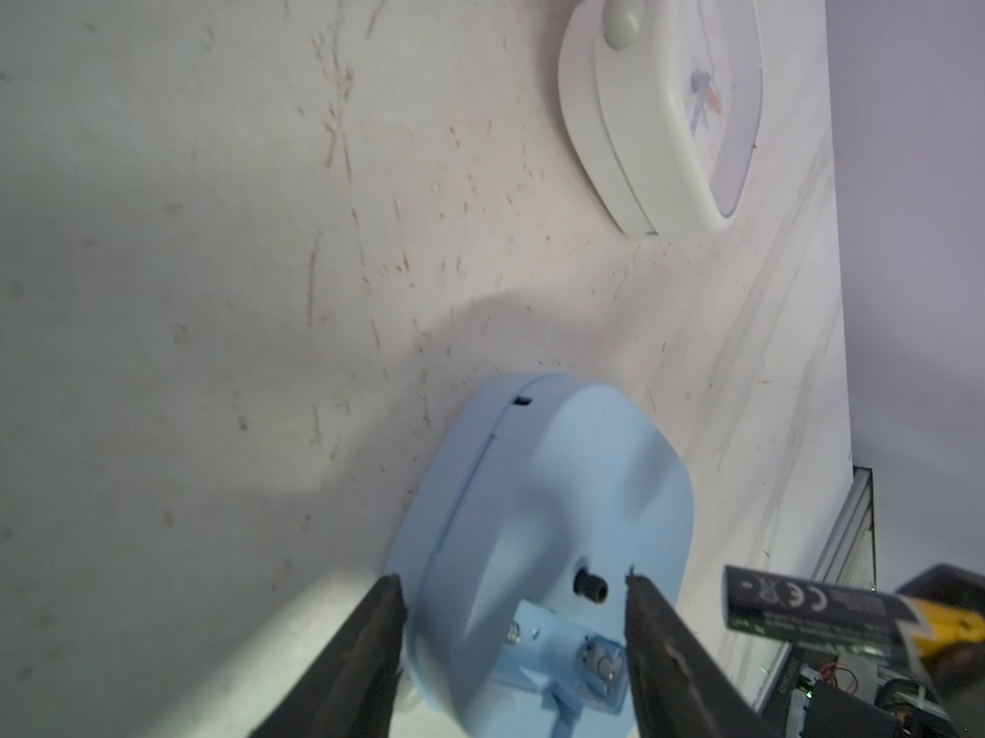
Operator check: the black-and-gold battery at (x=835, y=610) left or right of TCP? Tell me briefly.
To grasp the black-and-gold battery at (x=835, y=610), the jaws have to slide right.
